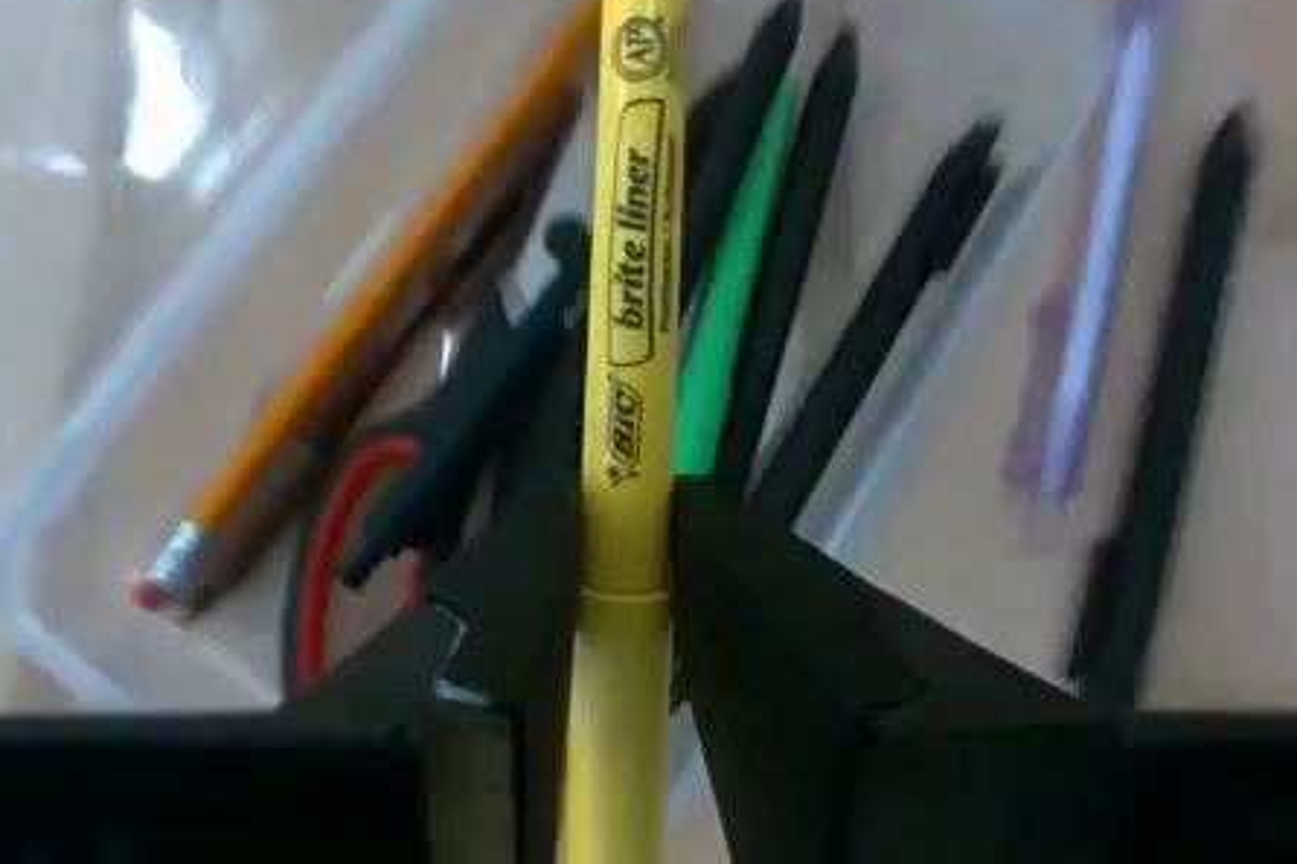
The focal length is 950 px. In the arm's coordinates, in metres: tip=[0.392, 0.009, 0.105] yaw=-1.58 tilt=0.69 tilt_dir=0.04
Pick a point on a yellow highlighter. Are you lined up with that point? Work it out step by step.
Yellow highlighter: pixel (623, 254)
Going straight down, the gripper lands at: (624, 515)
Error right in the image ≈ 0.000 m
Error up in the image ≈ 0.024 m
Image right, in the arm's axes = (cos(yaw), sin(yaw)) = (cos(-1.58), sin(-1.58)) = (-0.009, -1.000)
Image up, in the arm's axes = (-sin(yaw), cos(yaw)) = (1.000, -0.009)
Move = error right × image right + error up × image up = 0.000 × (-0.009, -1.000) + 0.024 × (1.000, -0.009) = (0.024, 0.000) m
New position = tip + move = (0.392, 0.009) + (0.024, 0.000) = (0.416, 0.009) m
Distance to move = √(0.024² + 0.000²) = 0.024 m
Lined up (within 0.02 m)? 0.024 ≥ 0.02, so no
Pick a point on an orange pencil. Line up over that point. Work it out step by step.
Orange pencil: pixel (350, 330)
Going straight down, the gripper lands at: (624, 515)
Error right in the image ≈ -0.060 m
Error up in the image ≈ 0.060 m
Image right, in the arm's axes = (cos(yaw), sin(yaw)) = (cos(-1.58), sin(-1.58)) = (-0.009, -1.000)
Image up, in the arm's axes = (-sin(yaw), cos(yaw)) = (1.000, -0.009)
Move = error right × image right + error up × image up = -0.060 × (-0.009, -1.000) + 0.060 × (1.000, -0.009) = (0.061, 0.059) m
New position = tip + move = (0.392, 0.009) + (0.061, 0.059) = (0.453, 0.068) m
Distance to move = √(0.061² + 0.059²) = 0.085 m
Lined up before moving (within 0.02 m)? 0.085 ≥ 0.02, so no
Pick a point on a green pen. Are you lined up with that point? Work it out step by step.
Green pen: pixel (722, 324)
Going straight down, the gripper lands at: (624, 515)
Error right in the image ≈ 0.026 m
Error up in the image ≈ 0.057 m
Image right, in the arm's axes = (cos(yaw), sin(yaw)) = (cos(-1.58), sin(-1.58)) = (-0.009, -1.000)
Image up, in the arm's axes = (-sin(yaw), cos(yaw)) = (1.000, -0.009)
Move = error right × image right + error up × image up = 0.026 × (-0.009, -1.000) + 0.057 × (1.000, -0.009) = (0.057, -0.027) m
New position = tip + move = (0.392, 0.009) + (0.057, -0.027) = (0.449, -0.018) m
Distance to move = √(0.057² + (-0.027)²) = 0.063 m
Lined up (within 0.02 m)? 0.063 ≥ 0.02, so no
